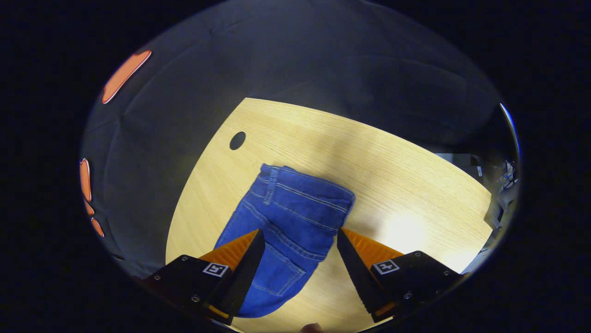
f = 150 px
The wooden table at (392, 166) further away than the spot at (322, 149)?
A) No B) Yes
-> A) No
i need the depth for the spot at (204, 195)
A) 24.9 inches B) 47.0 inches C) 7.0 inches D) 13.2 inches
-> D) 13.2 inches
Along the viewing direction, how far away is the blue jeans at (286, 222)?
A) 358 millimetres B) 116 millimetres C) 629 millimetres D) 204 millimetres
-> D) 204 millimetres
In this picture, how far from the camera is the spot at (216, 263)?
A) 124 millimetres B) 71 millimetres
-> B) 71 millimetres
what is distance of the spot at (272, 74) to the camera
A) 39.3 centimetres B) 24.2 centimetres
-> A) 39.3 centimetres
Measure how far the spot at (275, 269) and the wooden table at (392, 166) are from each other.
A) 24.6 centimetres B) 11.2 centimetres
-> A) 24.6 centimetres
